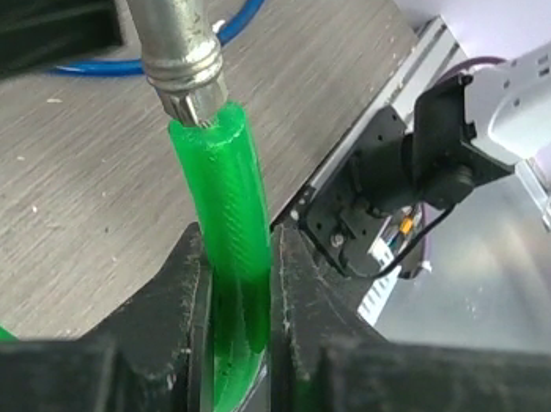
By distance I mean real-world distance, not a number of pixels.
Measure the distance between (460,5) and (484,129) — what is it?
0.381 m

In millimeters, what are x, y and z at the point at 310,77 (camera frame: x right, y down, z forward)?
(34, -123, 590)

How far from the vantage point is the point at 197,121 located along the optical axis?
92mm

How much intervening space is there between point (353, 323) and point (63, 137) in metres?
0.353

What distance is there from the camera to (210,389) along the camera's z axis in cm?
11.5

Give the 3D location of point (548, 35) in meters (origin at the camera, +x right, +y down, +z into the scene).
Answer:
(0.327, -0.205, 0.741)

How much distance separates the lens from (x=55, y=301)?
375 millimetres

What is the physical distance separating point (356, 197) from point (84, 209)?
0.260m

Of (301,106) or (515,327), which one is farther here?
(515,327)

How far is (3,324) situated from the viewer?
351 mm

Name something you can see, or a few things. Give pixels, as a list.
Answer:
- green cable [214, 181]

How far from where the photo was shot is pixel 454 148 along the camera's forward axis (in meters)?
0.467

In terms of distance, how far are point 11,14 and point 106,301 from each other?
8.72 inches

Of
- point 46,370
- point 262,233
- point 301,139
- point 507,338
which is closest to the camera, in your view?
point 46,370

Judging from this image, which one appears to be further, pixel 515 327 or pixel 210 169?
pixel 515 327

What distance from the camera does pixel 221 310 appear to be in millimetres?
118

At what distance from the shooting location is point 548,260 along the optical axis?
2.641 ft

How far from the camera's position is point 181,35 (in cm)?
8.0
